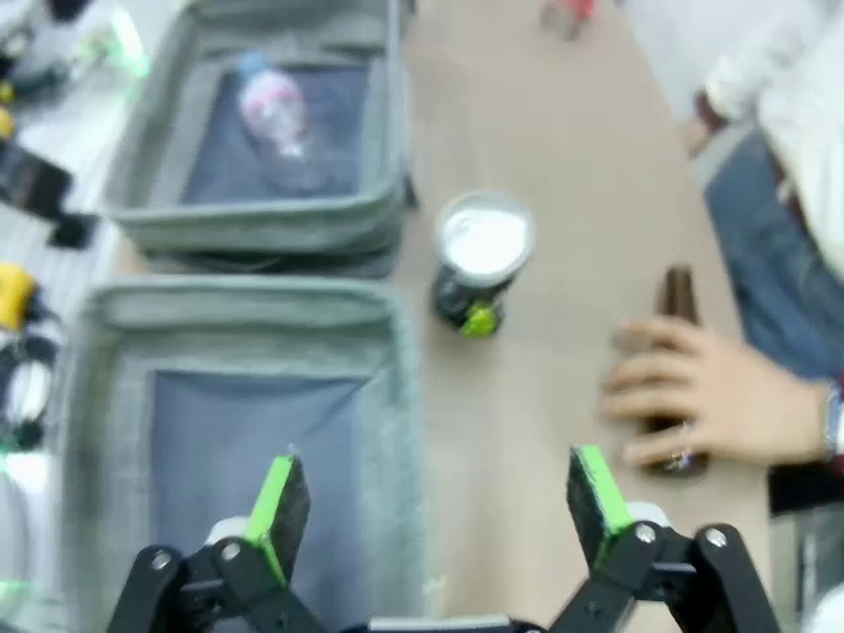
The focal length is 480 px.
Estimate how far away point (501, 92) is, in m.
0.498
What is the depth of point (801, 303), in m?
0.425
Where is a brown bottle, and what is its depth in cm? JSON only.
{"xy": [678, 302], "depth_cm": 37.0}
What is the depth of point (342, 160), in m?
0.418
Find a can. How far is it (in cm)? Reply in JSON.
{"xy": [484, 230], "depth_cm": 26.4}
